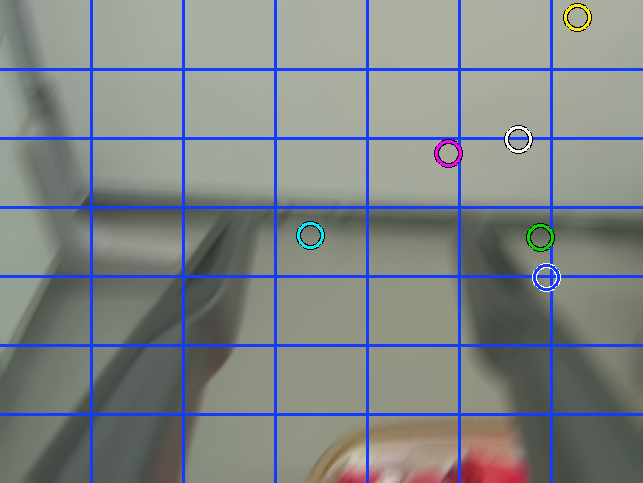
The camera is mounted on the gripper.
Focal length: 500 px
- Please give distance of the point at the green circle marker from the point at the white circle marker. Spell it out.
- twenty-three centimetres
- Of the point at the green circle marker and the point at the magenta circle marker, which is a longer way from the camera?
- the point at the green circle marker
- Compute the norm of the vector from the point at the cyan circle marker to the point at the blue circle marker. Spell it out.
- thirty-seven centimetres
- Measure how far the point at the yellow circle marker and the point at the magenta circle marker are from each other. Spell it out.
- twenty-three centimetres
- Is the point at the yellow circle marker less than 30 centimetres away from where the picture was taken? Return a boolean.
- false
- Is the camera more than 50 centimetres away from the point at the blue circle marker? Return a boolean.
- true
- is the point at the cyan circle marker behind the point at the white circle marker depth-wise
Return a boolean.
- true
